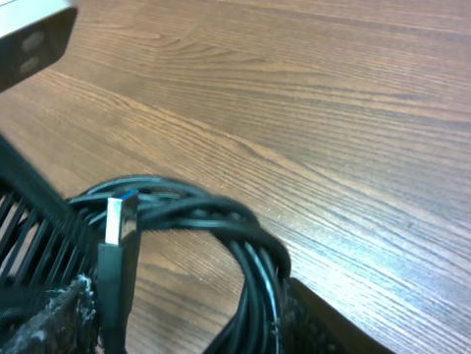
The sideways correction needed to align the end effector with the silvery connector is 6.5 centimeters left.
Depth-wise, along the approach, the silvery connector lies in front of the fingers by 4.6 centimeters.
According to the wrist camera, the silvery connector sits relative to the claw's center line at 7.0 centimeters up.
